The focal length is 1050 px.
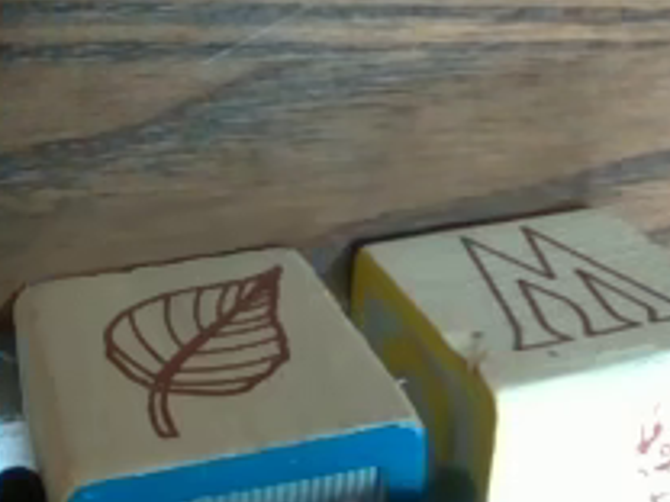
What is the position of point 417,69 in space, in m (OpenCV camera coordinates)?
(0.008, -0.019, 0.107)

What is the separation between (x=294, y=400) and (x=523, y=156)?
0.145ft

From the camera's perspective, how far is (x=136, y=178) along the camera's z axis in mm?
100

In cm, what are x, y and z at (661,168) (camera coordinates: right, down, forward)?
(3.8, -1.0, 12.7)

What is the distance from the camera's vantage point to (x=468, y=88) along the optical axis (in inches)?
4.36

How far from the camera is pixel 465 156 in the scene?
11.5cm

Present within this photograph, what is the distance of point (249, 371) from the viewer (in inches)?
3.61

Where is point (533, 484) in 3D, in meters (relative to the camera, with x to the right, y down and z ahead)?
(0.017, 0.021, 0.098)

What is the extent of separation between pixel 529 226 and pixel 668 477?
0.099ft

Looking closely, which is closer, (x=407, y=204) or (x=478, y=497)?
(x=478, y=497)

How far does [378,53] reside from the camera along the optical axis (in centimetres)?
10.5

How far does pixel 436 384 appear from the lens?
10.3cm

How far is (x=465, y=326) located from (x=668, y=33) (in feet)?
0.138

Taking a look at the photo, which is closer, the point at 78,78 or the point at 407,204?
the point at 78,78

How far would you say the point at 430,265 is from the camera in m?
0.111

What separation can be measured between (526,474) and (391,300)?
2.2 centimetres

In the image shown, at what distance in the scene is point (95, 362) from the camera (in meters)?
0.092

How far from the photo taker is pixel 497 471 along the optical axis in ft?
0.314

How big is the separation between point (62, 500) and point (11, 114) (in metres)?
0.035
